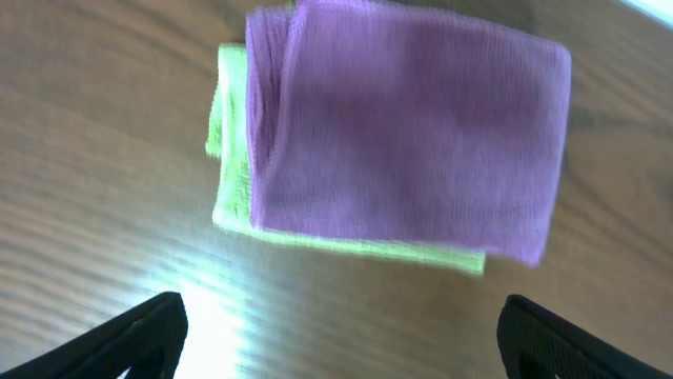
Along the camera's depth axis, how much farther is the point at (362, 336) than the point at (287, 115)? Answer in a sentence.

My estimate is 80 mm.

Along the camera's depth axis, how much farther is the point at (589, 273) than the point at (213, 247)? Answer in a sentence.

My estimate is 32 mm.

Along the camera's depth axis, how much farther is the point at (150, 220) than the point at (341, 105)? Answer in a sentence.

My estimate is 57 mm.

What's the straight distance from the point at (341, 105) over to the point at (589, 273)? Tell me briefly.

Roughly 226 mm in a straight line.

